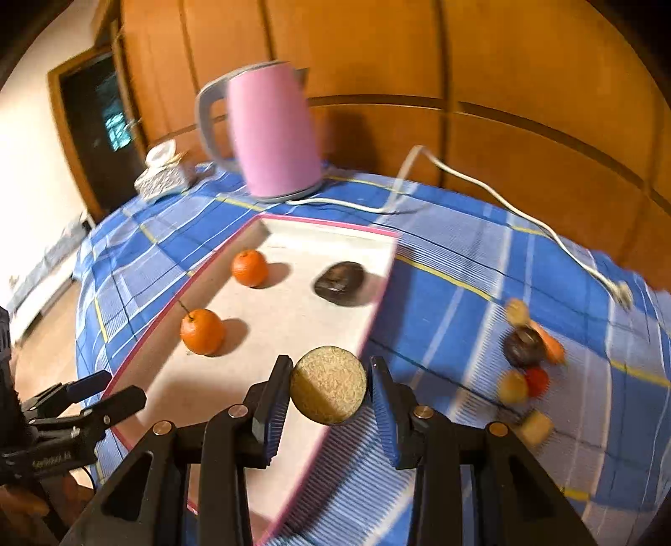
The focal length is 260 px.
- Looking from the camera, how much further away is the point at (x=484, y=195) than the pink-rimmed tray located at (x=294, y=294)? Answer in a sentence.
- Behind the pink-rimmed tray located at (x=294, y=294), at a greater camera distance, sits the point at (x=484, y=195), by 10.7cm.
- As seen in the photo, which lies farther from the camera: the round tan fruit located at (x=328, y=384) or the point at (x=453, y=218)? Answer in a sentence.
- Between the round tan fruit located at (x=328, y=384) and the point at (x=453, y=218), the greater distance from the camera belongs to the point at (x=453, y=218).
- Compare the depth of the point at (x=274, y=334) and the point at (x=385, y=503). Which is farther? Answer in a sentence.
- From the camera's viewpoint, the farther of the point at (x=274, y=334) and the point at (x=385, y=503) is the point at (x=274, y=334).
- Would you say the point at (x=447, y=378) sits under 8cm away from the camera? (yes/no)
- No
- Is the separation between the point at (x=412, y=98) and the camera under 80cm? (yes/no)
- Yes
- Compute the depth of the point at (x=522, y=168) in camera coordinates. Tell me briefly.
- The camera is separated from the point at (x=522, y=168) by 29.2cm.
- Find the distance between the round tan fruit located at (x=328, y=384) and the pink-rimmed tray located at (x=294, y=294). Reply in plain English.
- Straight-line distance, the round tan fruit located at (x=328, y=384) to the pink-rimmed tray located at (x=294, y=294): 15.6cm.
